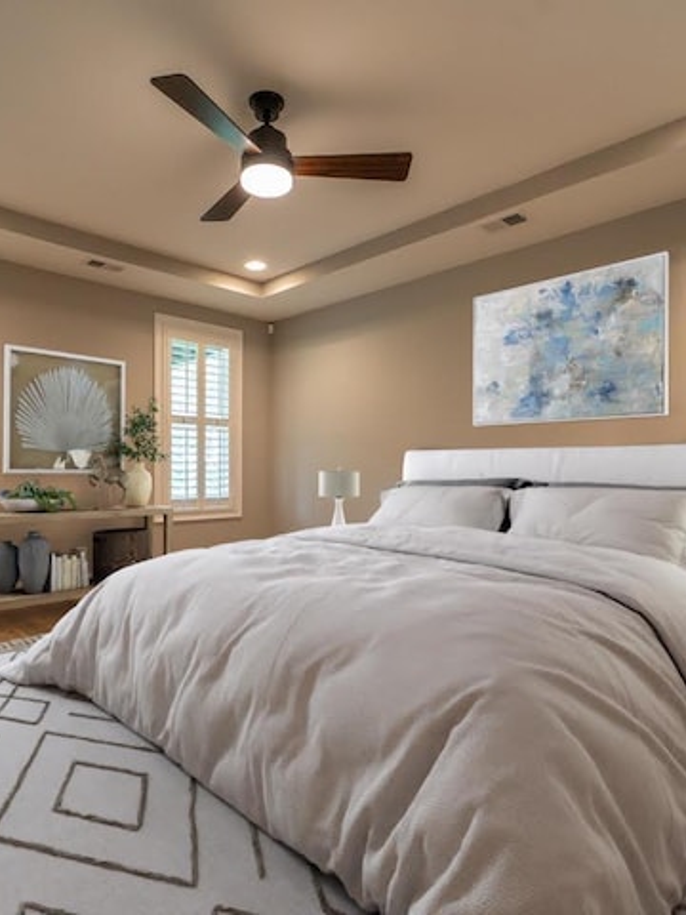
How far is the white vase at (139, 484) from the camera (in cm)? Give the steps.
Edges: (137, 462), (137, 507)
True span ~ 36.0 cm
Span in the image = 507 - 462 = 45 px
Focal length ~ 590 px
Depth = focal length * true span / span in the image = 590 * 36.0 / 45 = 472.0 cm
